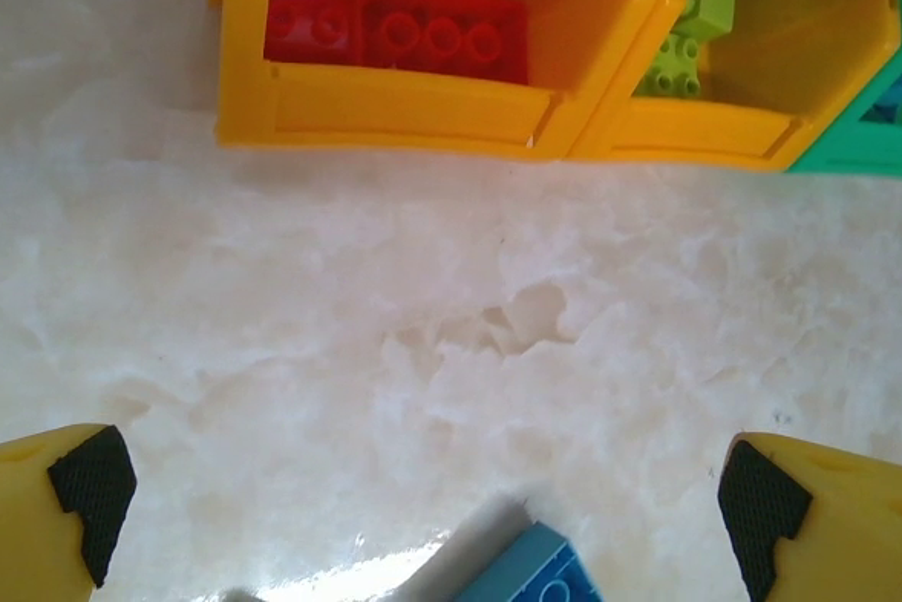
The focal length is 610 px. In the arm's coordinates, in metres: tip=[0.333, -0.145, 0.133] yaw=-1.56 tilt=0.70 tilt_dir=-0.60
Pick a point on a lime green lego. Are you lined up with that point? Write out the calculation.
Lime green lego: pixel (706, 20)
Going straight down, the gripper lands at: (266, 373)
Gap right in the picture ≈ 0.167 m
Gap up in the picture ≈ 0.142 m
Picture right, in the arm's axes = (cos(yaw), sin(yaw)) = (cos(-1.56), sin(-1.56)) = (0.011, -1.000)
Picture up, in the arm's axes = (-sin(yaw), cos(yaw)) = (1.000, 0.011)
Move = gap right · picture right + gap up · picture up = 0.167 · (0.011, -1.000) + 0.142 · (1.000, 0.011) = (0.144, -0.165) m
Target = tip + move = (0.333, -0.145) + (0.144, -0.165) = (0.477, -0.310) m
Distance to move = √(0.144² + (-0.165)²) = 0.219 m
Lined up (within 0.02 m)? 0.219 ≥ 0.02, so no
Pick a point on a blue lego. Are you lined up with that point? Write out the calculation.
Blue lego: pixel (539, 570)
Going straight down, the gripper lands at: (266, 373)
Gap right in the picture ≈ 0.093 m
Gap up in the picture ≈ -0.070 m
Picture right, in the arm's axes = (cos(yaw), sin(yaw)) = (cos(-1.56), sin(-1.56)) = (0.011, -1.000)
Picture up, in the arm's axes = (-sin(yaw), cos(yaw)) = (1.000, 0.011)
Move = gap right · picture right + gap up · picture up = 0.093 · (0.011, -1.000) + (-0.070) · (1.000, 0.011) = (-0.069, -0.094) m
Target = tip + move = (0.333, -0.145) + (-0.069, -0.094) = (0.264, -0.239) m
Distance to move = √((-0.069)² + (-0.094)²) = 0.117 m
Lined up (within 0.02 m)? 0.117 ≥ 0.02, so no
